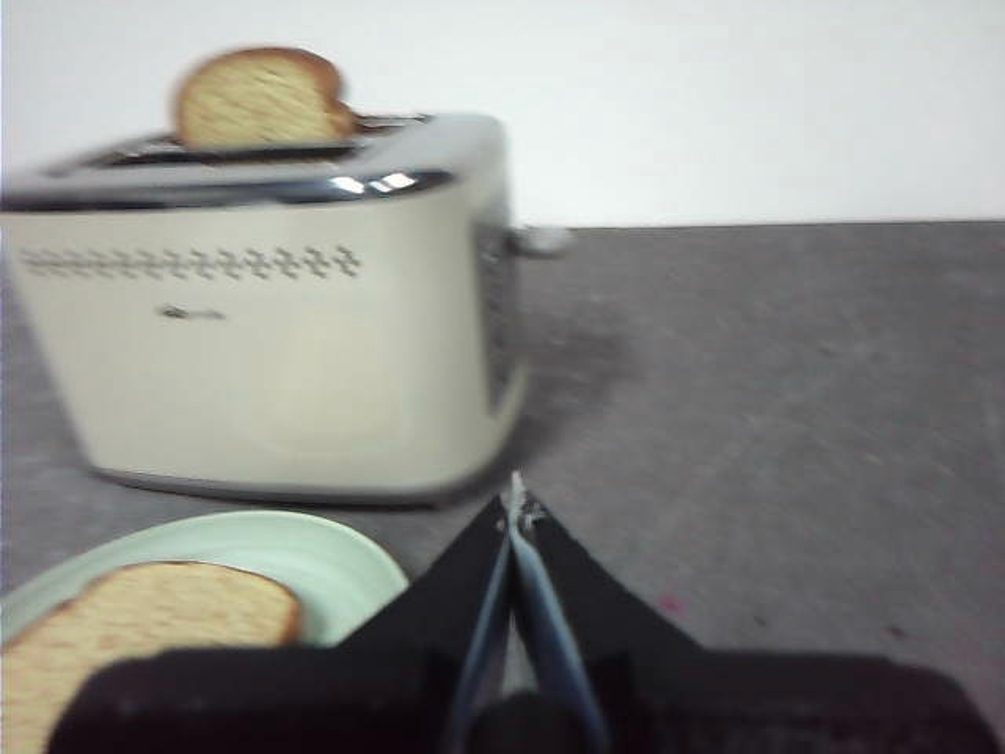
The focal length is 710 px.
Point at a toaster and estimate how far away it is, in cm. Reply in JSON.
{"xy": [269, 347], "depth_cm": 33.0}
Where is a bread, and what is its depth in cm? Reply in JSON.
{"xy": [143, 621], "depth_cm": 29.4}
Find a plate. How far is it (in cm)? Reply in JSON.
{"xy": [338, 567], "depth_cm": 32.8}
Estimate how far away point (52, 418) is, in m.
0.501
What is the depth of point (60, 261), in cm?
33.0
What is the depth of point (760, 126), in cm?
69.5
